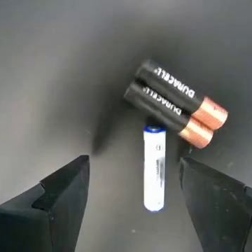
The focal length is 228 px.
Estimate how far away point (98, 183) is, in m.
0.121
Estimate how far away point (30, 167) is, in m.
0.123
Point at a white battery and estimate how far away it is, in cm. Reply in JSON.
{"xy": [154, 168], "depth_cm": 10.6}
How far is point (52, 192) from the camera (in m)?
0.068
